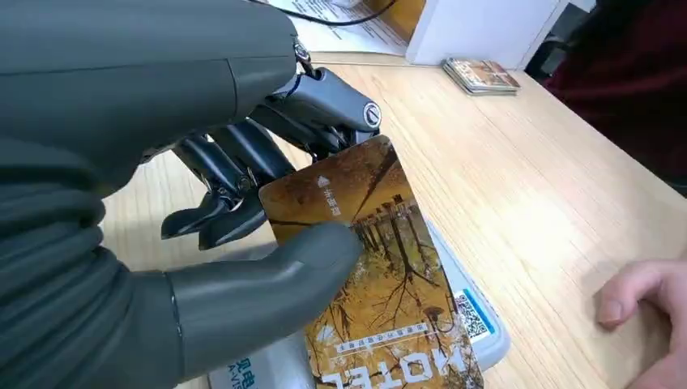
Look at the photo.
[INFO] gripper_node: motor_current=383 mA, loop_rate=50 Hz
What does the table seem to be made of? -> The table seems to be made of light-coloured wood or a wood-effect laminate.
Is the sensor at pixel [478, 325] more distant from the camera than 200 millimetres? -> No.
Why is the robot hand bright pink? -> It isn't pink; it's black or dark grey.
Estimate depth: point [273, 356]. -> The picture puts point [273, 356] at a depth of 122 millimetres.
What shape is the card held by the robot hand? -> The card is a rectangle with rounded corners.
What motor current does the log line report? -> The log line reports a motor current of 383 mA.
